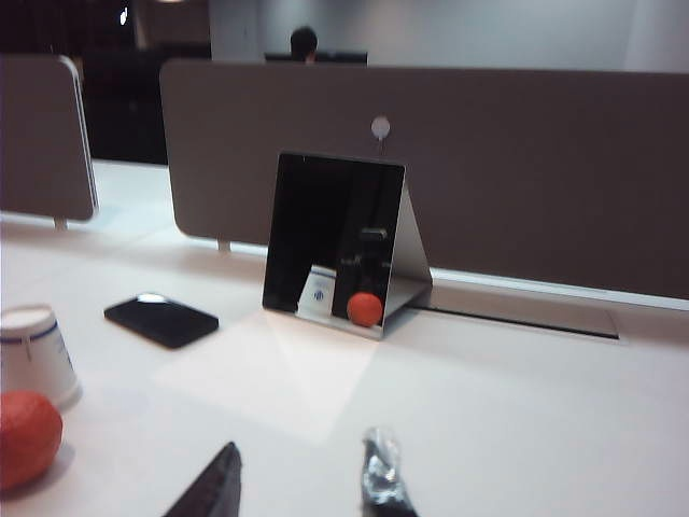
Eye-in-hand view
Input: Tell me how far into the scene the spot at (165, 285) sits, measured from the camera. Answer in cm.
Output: 80.4 centimetres.
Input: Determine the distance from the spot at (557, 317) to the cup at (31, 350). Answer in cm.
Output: 66.7 centimetres.
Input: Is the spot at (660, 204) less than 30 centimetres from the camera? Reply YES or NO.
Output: NO.
